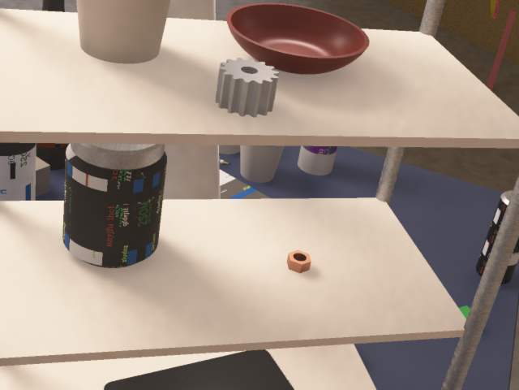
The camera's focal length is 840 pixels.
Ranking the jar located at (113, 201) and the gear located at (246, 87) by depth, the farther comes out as the jar.
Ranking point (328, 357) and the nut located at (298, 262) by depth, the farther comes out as point (328, 357).
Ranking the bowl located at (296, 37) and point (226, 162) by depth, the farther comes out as point (226, 162).
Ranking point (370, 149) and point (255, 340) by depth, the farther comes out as point (370, 149).
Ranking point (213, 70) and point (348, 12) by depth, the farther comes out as point (348, 12).
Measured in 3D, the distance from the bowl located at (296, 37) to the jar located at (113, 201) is 6.8 inches.
